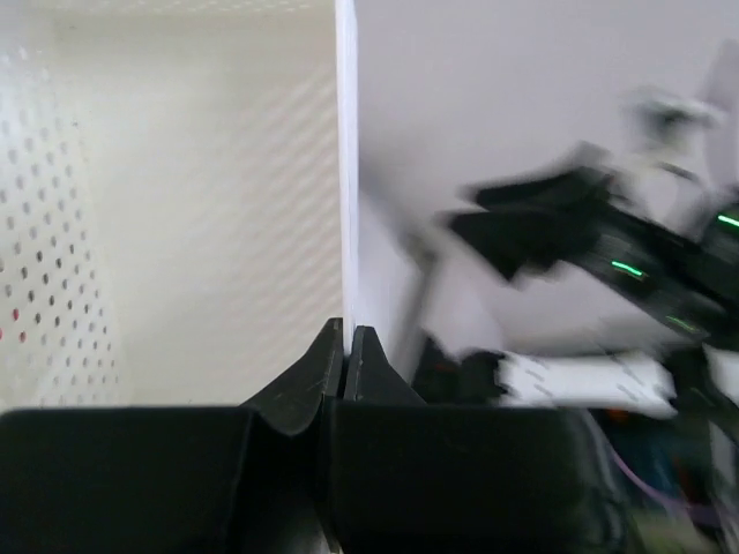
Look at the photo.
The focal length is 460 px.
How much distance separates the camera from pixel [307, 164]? The depth is 19.2 centimeters.
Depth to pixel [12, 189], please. About 17.3 centimeters.
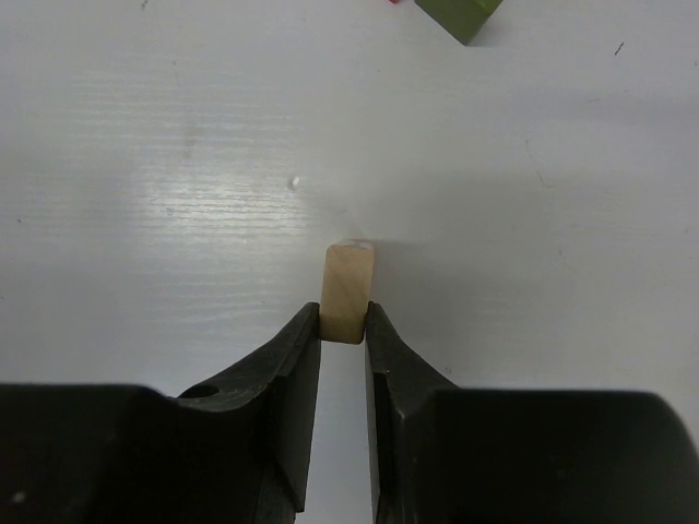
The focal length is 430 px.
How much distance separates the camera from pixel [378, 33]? The depth is 18.1 centimeters.
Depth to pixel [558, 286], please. About 19.5 centimeters.
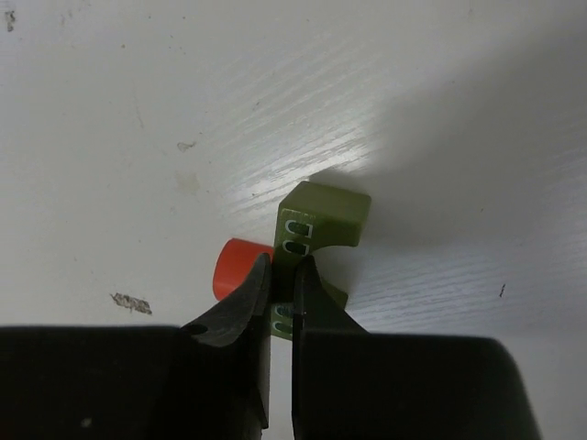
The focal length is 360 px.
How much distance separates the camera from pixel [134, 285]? The depth is 21.7 centimeters.
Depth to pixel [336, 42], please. About 13.4 centimeters.
